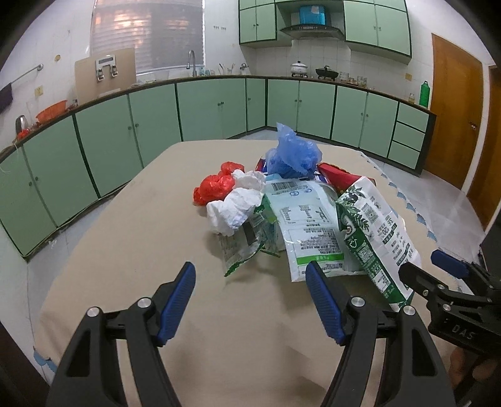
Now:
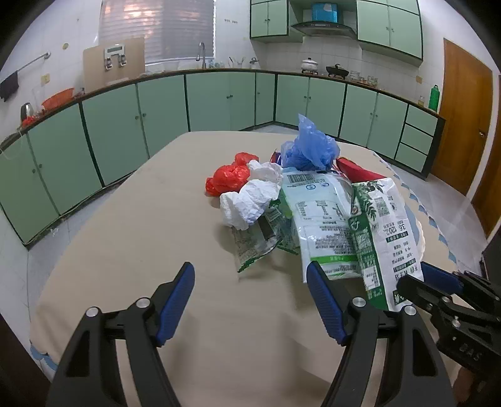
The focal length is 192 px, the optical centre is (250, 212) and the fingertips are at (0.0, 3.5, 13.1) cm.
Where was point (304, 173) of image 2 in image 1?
[287, 181]
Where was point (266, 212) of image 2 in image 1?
[251, 218]
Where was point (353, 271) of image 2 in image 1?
[340, 269]
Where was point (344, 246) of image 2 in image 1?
[329, 246]
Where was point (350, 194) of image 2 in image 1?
[333, 198]
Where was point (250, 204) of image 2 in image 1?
[234, 211]
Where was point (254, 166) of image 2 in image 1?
[237, 175]
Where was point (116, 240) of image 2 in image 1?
[112, 250]
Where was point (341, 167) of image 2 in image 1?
[323, 172]
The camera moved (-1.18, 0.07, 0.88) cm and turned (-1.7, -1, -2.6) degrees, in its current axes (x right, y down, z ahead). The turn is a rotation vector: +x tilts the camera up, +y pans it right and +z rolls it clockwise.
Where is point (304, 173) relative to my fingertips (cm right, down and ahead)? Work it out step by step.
In image 1: (287, 181)
Lens distortion: too large to triangulate
Estimated depth ≈ 22.6 cm
Right of the camera ≈ 6.7 cm
Down from the camera ≈ -4.8 cm
Offset = (right, down, depth) - fingertips = (6.7, -4.8, 22.6) - (0.0, 3.5, 13.1) = (6.7, -8.3, 9.5) cm
Between the fingers? no
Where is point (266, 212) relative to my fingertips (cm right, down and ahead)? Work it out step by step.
In image 1: (251, 218)
Lens distortion: small
With the camera's turn undone = (251, 218) rotated by (1.7, 1, 2.6) degrees = (254, 212)
Disparity in x = 254 - 266 = -12 px
Pixels from centre = 254 - 250 = 4 px
Depth = (focal length * move right - pixels from centre * move ahead) / disparity = (192 * (-1.18) - 4 * 0.88) / (-12) = (-226.56 - 3.52) / (-12) = -230.08 / (-12) = 19.2 cm
Right of the camera = (x - centre x) * depth / focal length = (266 - 250) * 19.2 / 192 = 1.6 cm
Down from the camera = (y - centre y) * depth / focal length = (212 - 212) * 19.2 / 192 = 0.0 cm
Offset = (right, down, depth) - fingertips = (1.6, 0.0, 19.2) - (0.0, 3.5, 13.1) = (1.6, -3.5, 6.1) cm
Between the fingers? no
